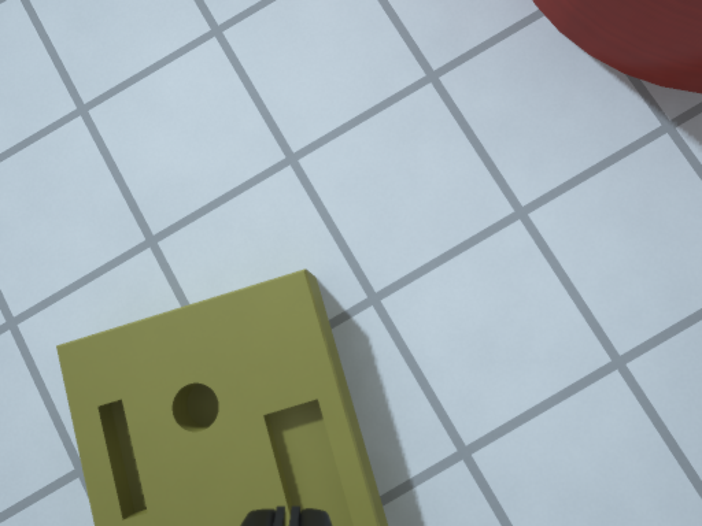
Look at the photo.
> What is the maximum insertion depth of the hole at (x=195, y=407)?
Approximately 0.9 centimetres
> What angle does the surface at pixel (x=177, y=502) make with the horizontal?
Approximately 0°
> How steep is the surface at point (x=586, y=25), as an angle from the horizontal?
Approximately 90°
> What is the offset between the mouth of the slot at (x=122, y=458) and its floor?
Approximately 0.6 centimetres
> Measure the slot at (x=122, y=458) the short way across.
Approximately 0.6 centimetres
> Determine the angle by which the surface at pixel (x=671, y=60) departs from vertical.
Approximately 0°
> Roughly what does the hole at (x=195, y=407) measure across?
Approximately 1.1 centimetres
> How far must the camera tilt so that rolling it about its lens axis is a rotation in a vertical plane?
Approximately 81°
